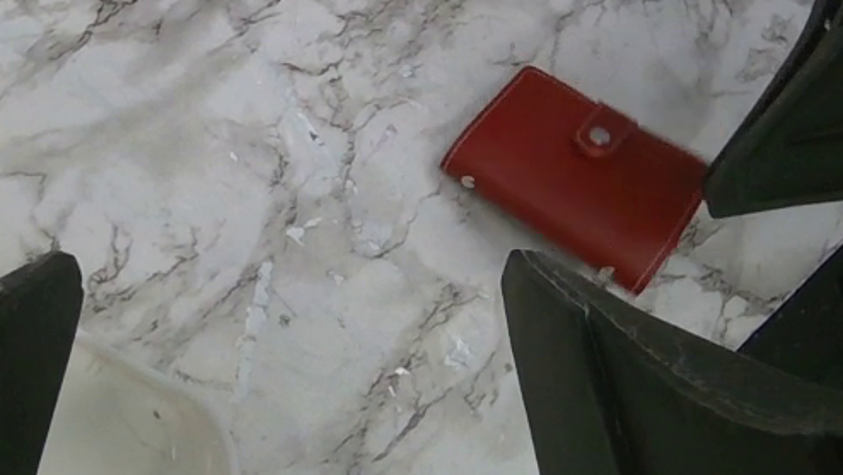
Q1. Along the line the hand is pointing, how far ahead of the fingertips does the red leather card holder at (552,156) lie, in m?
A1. about 0.145 meters

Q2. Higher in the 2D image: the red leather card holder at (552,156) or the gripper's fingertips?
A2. the red leather card holder at (552,156)

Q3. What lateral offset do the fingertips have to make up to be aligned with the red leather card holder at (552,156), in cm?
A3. right 11.1 centimeters

